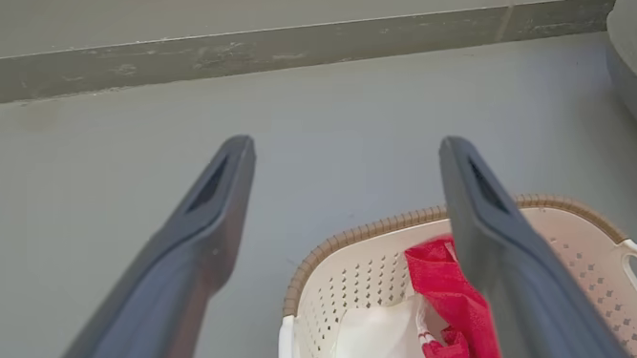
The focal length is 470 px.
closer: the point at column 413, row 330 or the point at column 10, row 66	The point at column 413, row 330
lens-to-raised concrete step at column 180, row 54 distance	60.9 cm
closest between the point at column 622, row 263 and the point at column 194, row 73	The point at column 622, row 263
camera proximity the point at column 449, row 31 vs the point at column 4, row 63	The point at column 4, row 63
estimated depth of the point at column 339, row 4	63.8 cm
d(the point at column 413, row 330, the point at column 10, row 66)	57.1 cm
